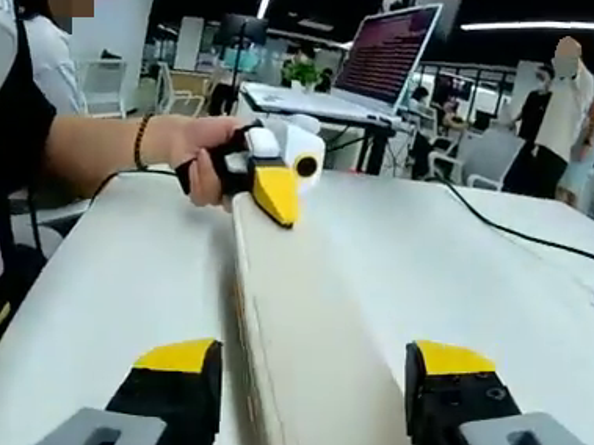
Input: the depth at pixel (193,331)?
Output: Pixel (193,331) sits about 19.9 centimeters away.
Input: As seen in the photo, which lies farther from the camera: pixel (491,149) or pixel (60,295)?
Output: I'd go with pixel (491,149).
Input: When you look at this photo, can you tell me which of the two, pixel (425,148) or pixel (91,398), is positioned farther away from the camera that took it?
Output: Pixel (425,148) lies farther out.
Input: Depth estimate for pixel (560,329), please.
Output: 23.6 centimeters.
